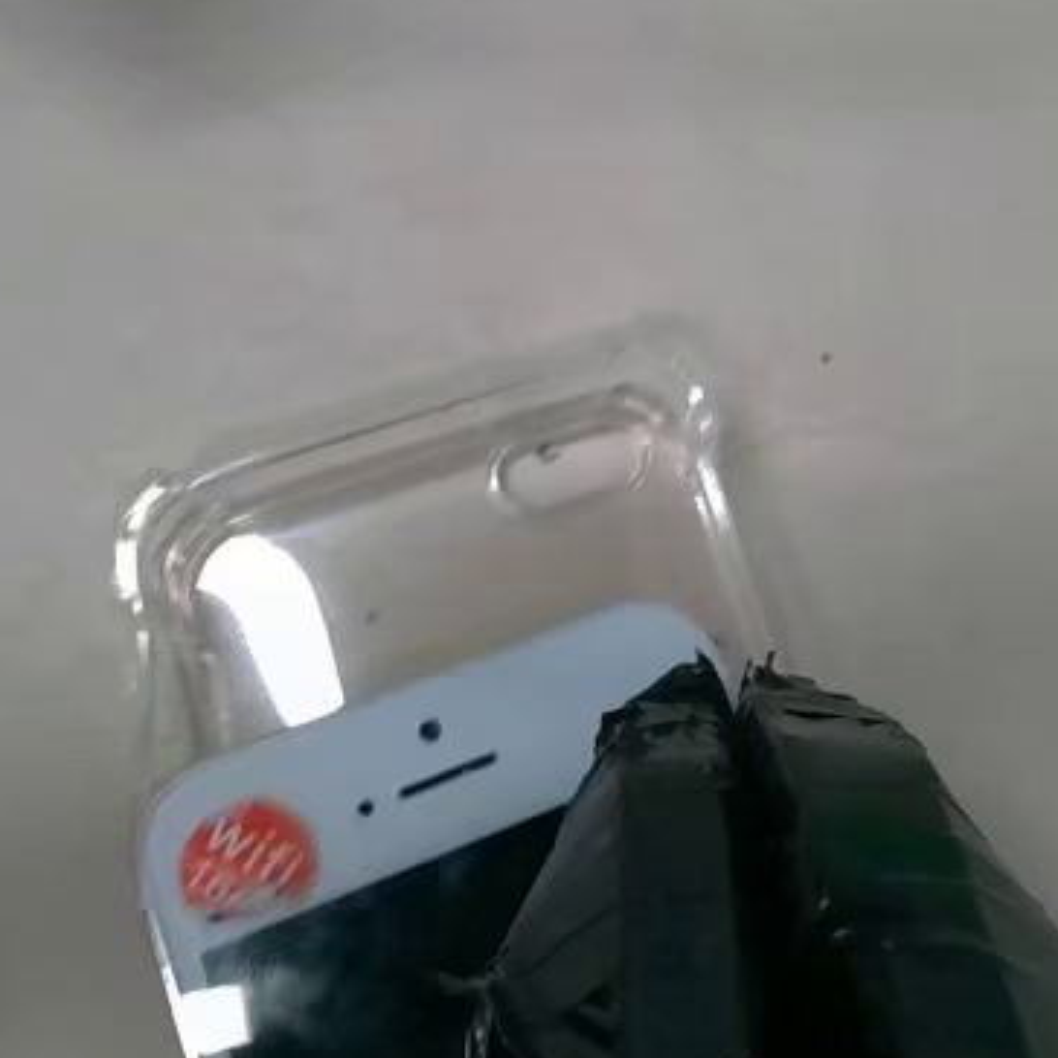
On which side should I place a label so it sits over the white smartphone, left or right? -> left
If the image is split into two equal columns numbered 0 and 1 from the right, which holds the white smartphone, column 1 or column 0? -> column 1
